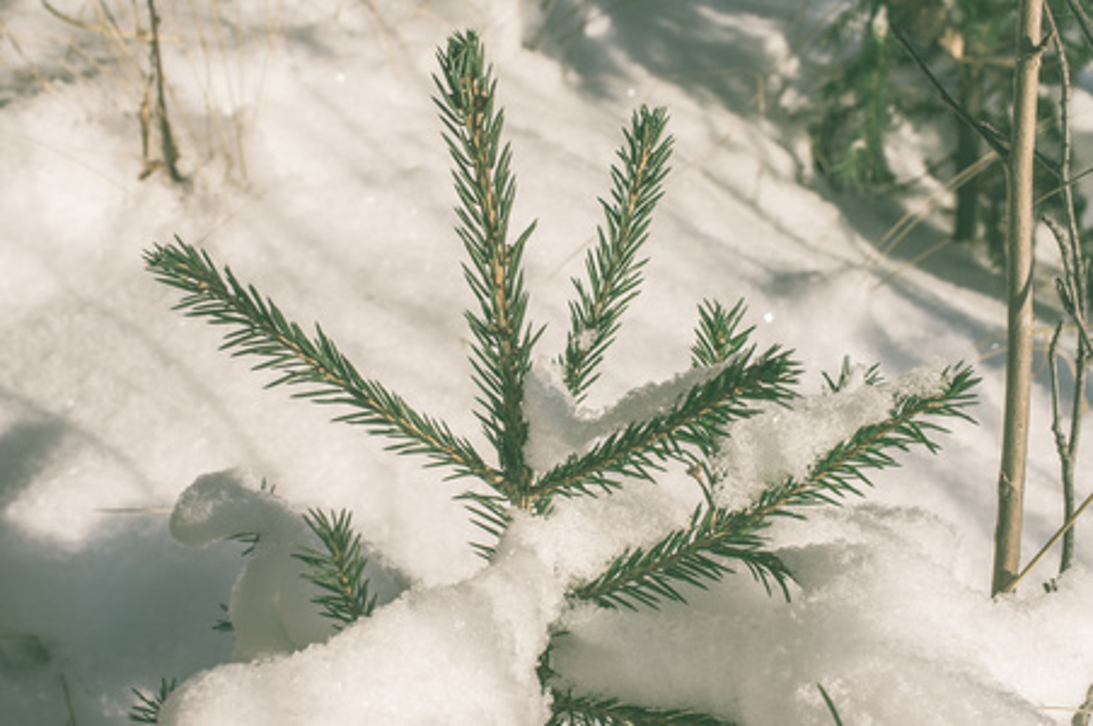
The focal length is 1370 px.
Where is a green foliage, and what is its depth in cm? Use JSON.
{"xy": [617, 250], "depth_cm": 47.1}
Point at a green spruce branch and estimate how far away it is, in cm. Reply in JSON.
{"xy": [489, 250], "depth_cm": 42.7}
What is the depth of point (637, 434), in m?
0.43
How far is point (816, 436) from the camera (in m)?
0.45
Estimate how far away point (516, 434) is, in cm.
45.1
